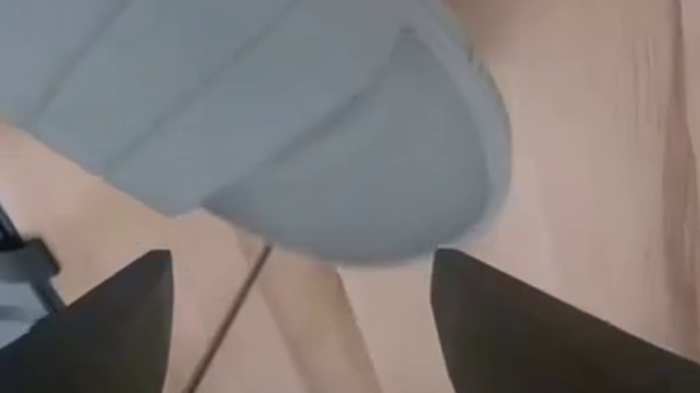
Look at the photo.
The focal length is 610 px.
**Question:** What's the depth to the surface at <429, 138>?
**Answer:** 152 millimetres

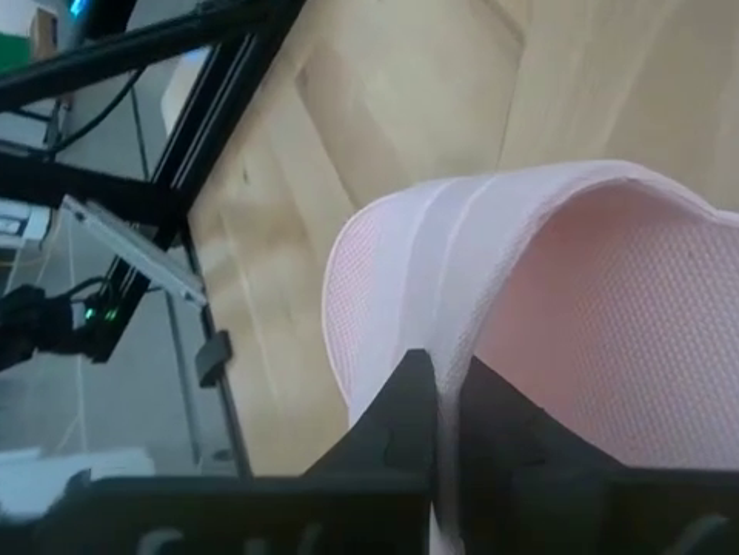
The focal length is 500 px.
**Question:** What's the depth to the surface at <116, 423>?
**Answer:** 2771 millimetres

